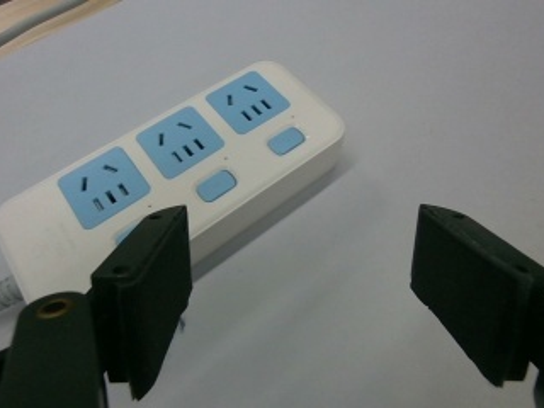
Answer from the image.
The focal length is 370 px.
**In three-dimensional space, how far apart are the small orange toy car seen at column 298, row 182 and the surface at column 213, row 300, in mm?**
There isn't a small orange toy car in this view.

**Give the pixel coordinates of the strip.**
column 177, row 165

